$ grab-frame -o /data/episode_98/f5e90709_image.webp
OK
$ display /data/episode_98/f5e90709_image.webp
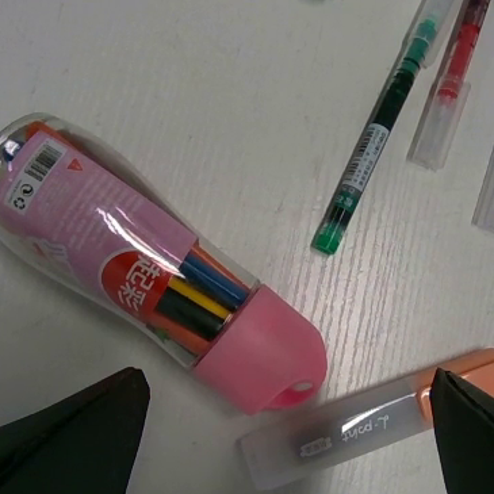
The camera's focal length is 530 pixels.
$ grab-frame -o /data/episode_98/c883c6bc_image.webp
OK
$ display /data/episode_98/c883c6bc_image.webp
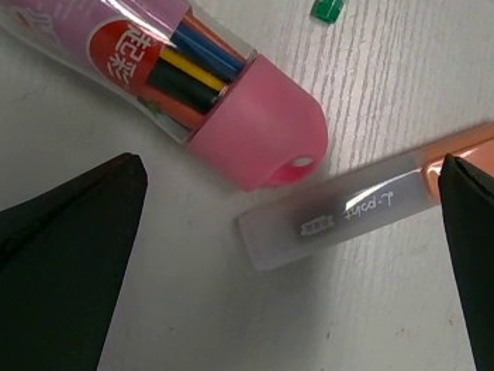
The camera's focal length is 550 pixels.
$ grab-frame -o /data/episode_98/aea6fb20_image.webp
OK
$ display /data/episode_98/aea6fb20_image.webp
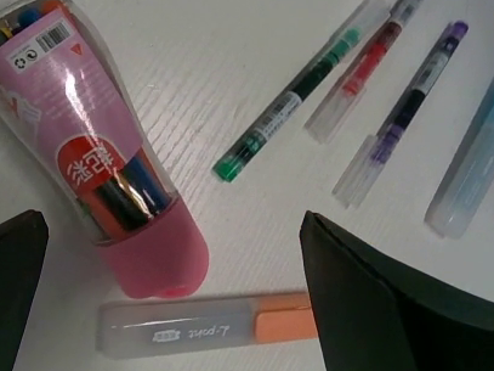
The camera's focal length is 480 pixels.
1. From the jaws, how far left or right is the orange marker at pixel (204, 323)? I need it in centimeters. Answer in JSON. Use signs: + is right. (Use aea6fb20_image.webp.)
{"right_cm": 1.2}
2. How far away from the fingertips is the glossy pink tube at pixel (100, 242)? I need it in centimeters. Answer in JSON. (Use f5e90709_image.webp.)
{"estimate_cm": 7.7}
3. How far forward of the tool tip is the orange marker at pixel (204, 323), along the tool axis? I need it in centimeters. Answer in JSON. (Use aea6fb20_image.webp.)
{"estimate_cm": 0.7}
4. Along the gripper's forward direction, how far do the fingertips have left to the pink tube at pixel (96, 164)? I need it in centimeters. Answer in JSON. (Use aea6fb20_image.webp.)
{"estimate_cm": 3.3}
